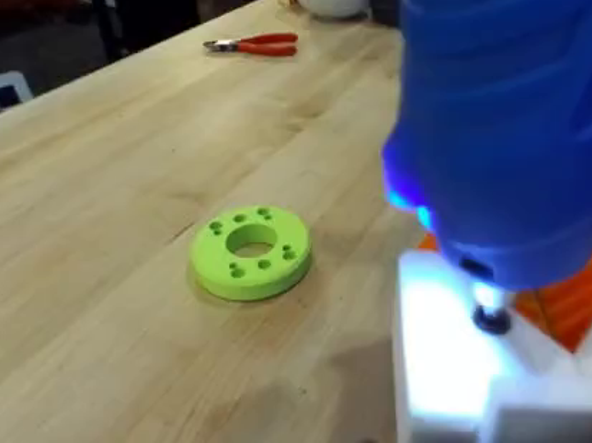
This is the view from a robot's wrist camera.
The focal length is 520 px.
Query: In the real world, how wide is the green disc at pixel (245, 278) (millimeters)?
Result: About 87 millimeters
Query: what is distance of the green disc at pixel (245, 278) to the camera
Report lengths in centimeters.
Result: About 36.3 centimeters
